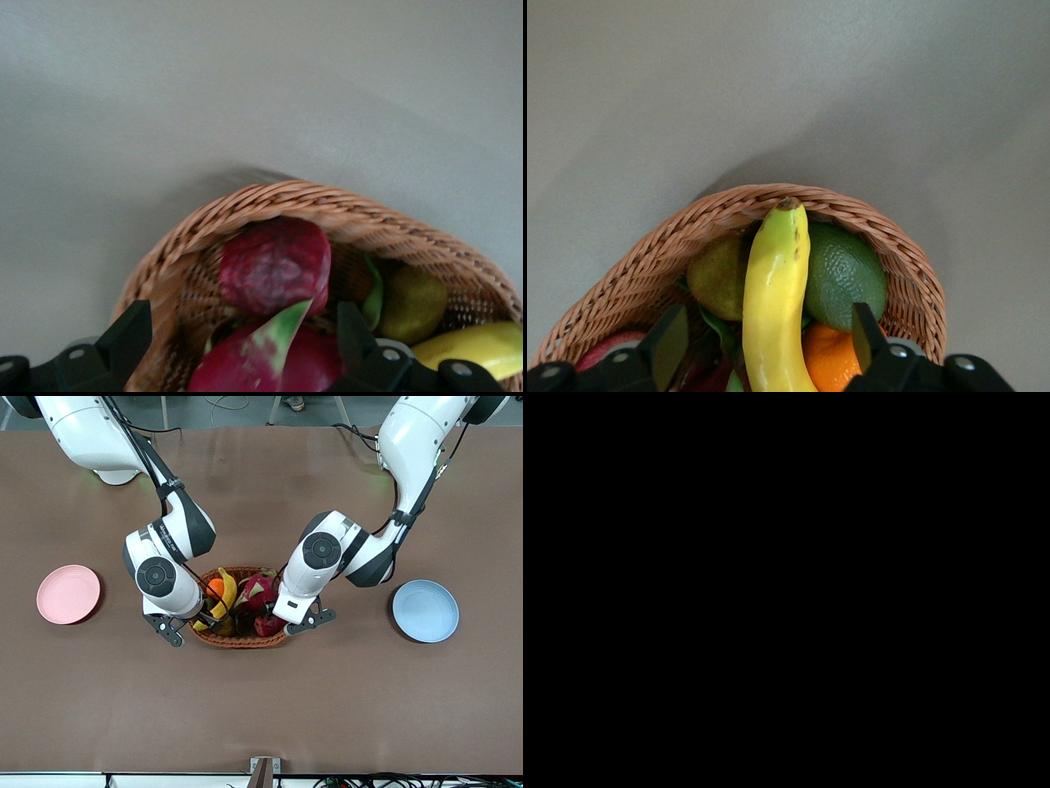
gap between jaw tips and the banana at (775,309) in centimetres? Round it. About 3 centimetres.
